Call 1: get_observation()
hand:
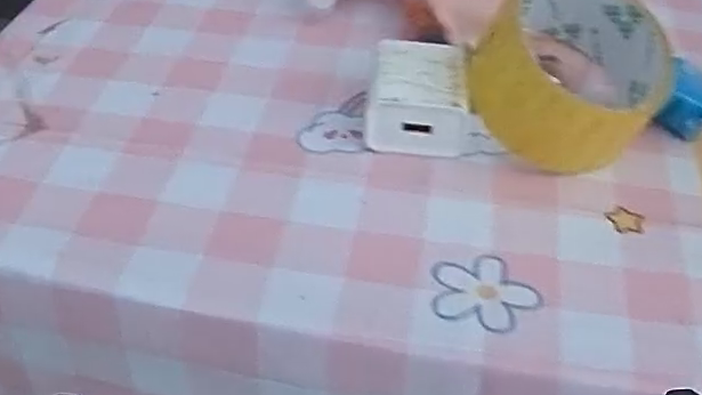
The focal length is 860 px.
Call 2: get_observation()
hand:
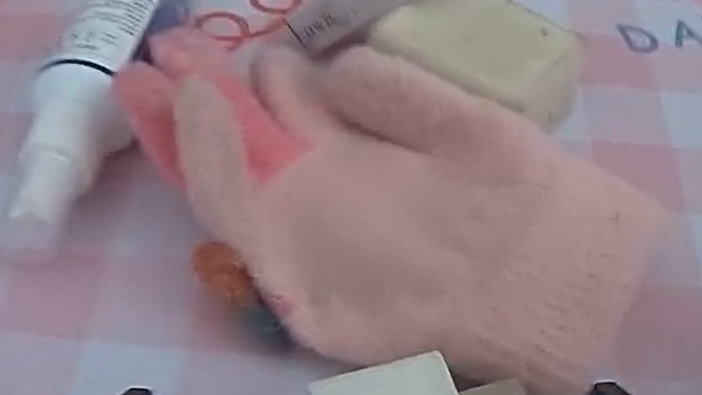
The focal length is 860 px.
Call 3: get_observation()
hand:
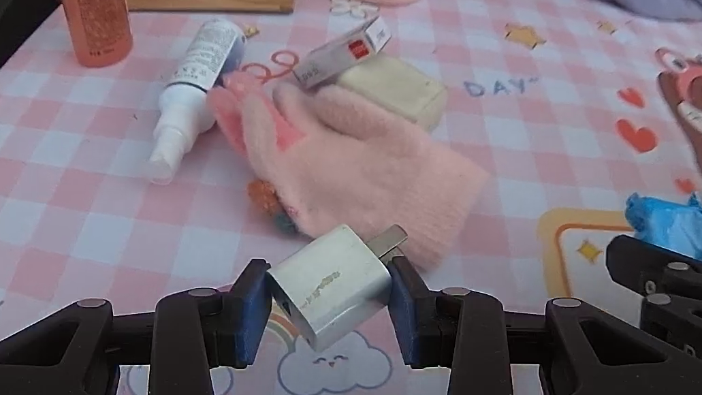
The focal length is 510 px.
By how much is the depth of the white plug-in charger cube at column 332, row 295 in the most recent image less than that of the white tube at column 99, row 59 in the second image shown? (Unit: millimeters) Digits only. 93
